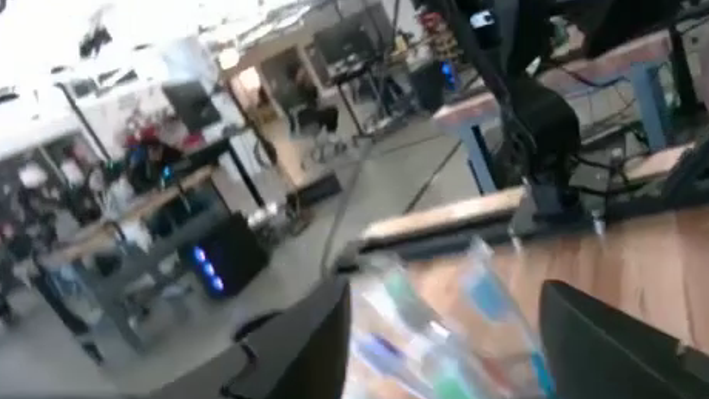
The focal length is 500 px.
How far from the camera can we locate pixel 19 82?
4076 mm

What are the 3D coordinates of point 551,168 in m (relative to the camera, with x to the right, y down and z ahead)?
(0.240, -0.038, 0.587)

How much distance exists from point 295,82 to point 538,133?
4.65m

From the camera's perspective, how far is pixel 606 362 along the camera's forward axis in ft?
0.23

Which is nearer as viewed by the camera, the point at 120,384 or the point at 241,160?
the point at 120,384

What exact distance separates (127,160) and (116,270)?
786 mm

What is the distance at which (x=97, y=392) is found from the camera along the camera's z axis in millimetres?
3165

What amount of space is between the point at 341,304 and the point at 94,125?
4.75 meters

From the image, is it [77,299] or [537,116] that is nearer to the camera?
[537,116]

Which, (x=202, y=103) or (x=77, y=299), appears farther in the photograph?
(x=202, y=103)

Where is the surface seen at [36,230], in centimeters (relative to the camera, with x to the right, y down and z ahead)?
(-229.9, 23.1, 389.3)

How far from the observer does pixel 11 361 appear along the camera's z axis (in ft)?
13.93

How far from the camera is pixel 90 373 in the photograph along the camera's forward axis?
138.32 inches

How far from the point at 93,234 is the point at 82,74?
4.892 ft

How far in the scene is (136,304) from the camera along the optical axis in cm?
371.8

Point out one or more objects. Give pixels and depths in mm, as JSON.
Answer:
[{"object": "brushes", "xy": [446, 355], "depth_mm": 249}]

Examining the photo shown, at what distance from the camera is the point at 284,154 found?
493.3 cm

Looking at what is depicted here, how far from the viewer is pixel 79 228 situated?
154.62 inches
